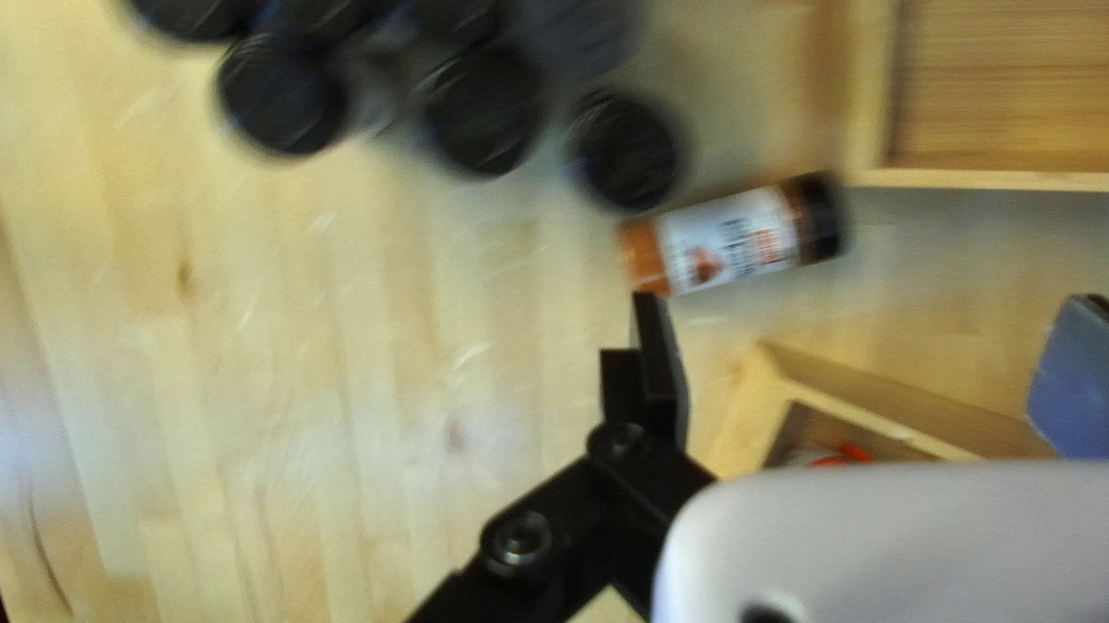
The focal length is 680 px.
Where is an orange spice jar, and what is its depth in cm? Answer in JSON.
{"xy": [765, 231], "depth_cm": 32.1}
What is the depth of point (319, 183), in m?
0.356
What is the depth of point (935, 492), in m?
0.087
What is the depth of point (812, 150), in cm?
35.2
